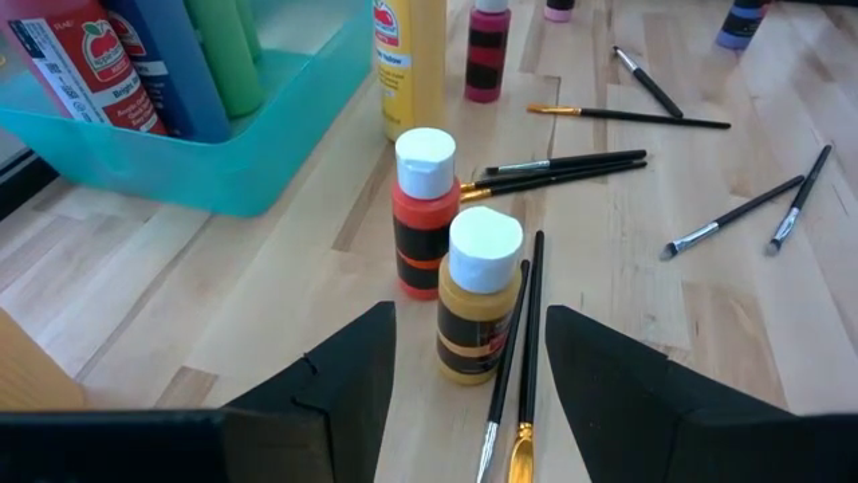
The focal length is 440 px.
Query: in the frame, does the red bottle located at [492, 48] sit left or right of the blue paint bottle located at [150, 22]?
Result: right
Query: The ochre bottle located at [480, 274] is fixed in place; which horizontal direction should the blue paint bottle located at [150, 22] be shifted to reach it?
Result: right
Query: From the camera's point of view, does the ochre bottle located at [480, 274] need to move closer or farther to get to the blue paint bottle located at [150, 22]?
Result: farther
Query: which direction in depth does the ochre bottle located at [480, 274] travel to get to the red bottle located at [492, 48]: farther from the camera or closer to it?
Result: farther
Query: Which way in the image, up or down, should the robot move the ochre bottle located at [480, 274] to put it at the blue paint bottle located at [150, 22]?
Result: up
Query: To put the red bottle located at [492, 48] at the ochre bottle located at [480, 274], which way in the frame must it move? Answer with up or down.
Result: down
